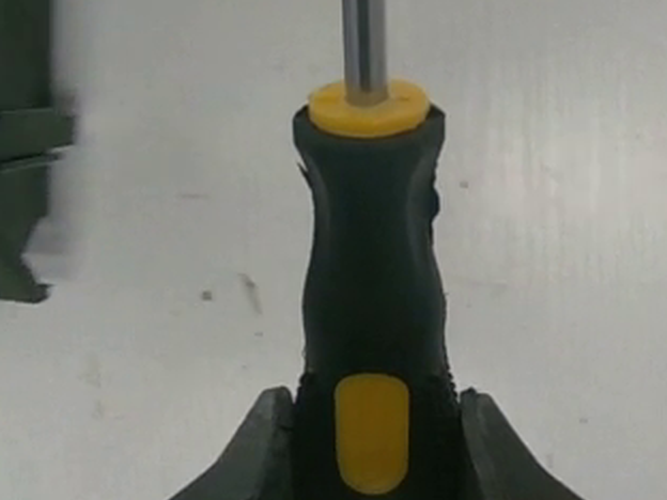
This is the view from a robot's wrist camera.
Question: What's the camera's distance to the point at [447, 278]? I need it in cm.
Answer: 33.1 centimeters

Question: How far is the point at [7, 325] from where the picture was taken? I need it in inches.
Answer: 13.4 inches

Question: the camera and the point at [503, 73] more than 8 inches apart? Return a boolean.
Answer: true

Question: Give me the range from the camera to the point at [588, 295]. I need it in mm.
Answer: 328 millimeters

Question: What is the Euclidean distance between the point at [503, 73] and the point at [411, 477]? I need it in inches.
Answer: 8.6 inches

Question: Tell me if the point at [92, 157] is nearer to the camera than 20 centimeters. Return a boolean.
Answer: false

